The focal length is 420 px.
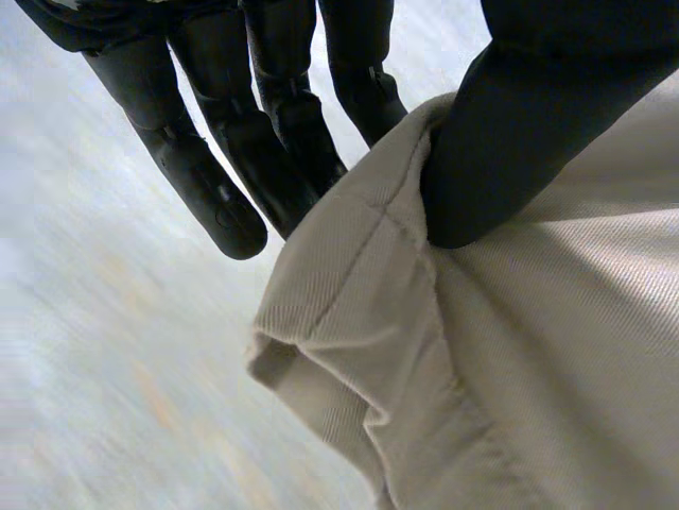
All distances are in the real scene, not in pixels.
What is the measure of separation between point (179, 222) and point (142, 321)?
150 mm

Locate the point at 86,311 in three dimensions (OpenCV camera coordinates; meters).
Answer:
(-0.350, 0.073, 0.569)

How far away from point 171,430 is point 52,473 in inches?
5.76

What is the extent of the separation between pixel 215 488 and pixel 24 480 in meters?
0.231

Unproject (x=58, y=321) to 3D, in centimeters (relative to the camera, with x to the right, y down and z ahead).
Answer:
(-38.5, 8.6, 56.5)

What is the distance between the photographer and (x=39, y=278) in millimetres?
586

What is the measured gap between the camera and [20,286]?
0.583 metres

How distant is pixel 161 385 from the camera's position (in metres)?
0.535

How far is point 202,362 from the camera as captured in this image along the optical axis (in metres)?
0.544

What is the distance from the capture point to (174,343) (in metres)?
0.553

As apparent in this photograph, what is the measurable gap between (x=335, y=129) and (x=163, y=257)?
33.9cm

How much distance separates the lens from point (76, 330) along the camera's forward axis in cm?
56.0

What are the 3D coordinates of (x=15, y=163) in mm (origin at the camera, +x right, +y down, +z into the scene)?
(-514, -151, 653)

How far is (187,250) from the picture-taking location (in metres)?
0.597

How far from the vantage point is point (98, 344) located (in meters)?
0.553

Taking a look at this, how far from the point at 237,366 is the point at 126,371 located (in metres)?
0.145

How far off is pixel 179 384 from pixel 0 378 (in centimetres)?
23.7

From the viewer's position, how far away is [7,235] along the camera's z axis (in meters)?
0.610
